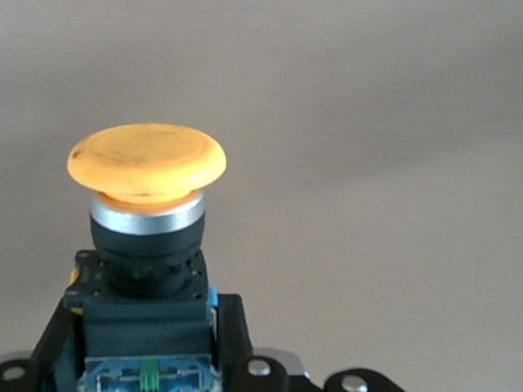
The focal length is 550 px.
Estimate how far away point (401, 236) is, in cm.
29.3
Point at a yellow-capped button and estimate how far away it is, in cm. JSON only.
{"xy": [145, 166], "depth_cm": 12.6}
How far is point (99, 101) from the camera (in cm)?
27.0
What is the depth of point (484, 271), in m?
0.300
